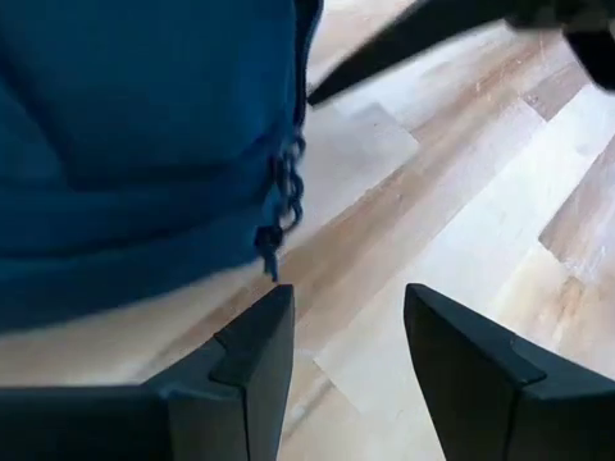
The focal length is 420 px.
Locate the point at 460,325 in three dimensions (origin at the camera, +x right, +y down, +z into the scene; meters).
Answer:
(0.029, 0.018, 0.078)

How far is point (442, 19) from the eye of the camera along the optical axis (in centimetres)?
10.4

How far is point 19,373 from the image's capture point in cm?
14.9

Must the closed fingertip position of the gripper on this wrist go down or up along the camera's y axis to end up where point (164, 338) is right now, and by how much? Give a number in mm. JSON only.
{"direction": "down", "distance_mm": 24}

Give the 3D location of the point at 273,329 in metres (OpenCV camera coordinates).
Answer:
(-0.006, 0.018, 0.076)

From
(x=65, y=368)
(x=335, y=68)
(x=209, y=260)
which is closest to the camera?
(x=335, y=68)

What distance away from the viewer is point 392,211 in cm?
23.4

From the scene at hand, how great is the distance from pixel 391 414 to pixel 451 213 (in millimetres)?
123

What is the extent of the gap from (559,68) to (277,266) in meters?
0.333

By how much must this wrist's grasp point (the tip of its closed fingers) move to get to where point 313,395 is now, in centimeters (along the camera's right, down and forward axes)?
(-1.0, 5.0, 6.7)

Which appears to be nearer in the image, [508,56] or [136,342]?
[136,342]

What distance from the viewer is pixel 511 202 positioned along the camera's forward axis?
0.873 feet

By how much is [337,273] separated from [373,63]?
0.115m

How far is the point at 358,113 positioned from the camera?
26.2 cm

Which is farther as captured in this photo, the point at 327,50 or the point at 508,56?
the point at 508,56

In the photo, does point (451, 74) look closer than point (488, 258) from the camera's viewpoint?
No

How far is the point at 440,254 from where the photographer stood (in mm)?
230

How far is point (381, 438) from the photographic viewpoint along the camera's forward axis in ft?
0.575

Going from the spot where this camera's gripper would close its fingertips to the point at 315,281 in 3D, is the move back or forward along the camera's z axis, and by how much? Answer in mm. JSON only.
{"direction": "forward", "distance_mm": 91}

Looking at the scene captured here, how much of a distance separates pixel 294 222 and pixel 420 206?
0.079m

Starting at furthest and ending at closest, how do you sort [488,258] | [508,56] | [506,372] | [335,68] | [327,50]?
[508,56] → [327,50] → [488,258] → [335,68] → [506,372]

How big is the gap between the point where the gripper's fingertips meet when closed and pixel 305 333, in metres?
0.083

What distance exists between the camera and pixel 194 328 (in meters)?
0.174

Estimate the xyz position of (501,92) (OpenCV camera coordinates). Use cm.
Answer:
(15.1, -10.7, 31.9)

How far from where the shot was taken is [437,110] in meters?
0.286

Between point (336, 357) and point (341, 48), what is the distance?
0.210 m

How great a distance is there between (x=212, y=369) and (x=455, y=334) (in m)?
0.044
